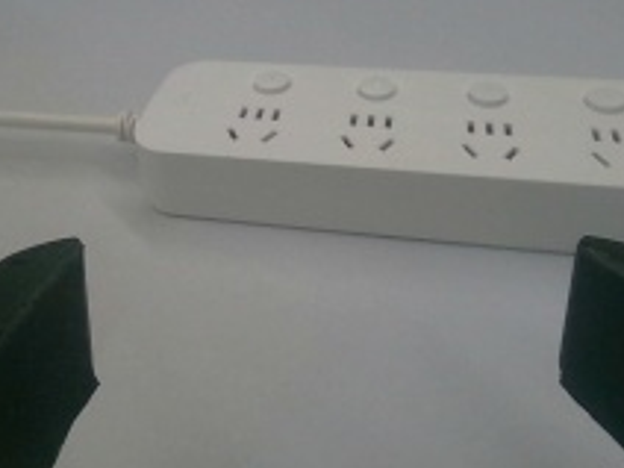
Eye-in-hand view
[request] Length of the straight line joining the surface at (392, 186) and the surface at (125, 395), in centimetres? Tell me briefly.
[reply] Measured point to point, the surface at (392, 186) and the surface at (125, 395) are 10.9 centimetres apart.
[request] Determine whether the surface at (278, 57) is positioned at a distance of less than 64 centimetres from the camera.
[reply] yes
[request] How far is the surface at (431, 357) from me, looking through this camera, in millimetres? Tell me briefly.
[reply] The estimated depth of the surface at (431, 357) from the camera is 196 millimetres.
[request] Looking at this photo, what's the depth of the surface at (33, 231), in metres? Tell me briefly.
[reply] The distance from the camera to the surface at (33, 231) is 0.238 metres.
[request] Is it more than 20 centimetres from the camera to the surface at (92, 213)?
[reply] yes
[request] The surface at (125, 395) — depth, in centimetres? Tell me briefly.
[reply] From the viewpoint of this photo, the surface at (125, 395) is 18.6 centimetres away.
